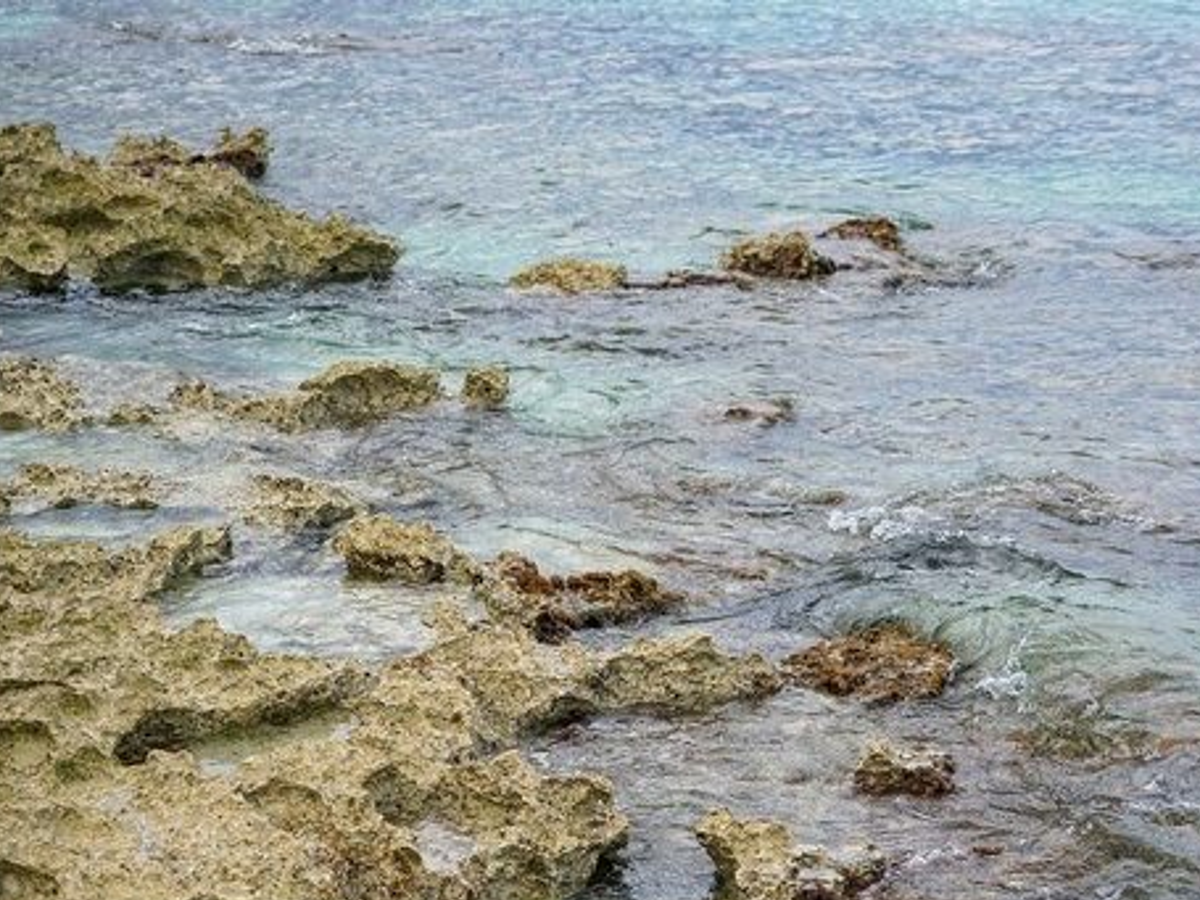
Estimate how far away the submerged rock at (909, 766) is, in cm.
737.1
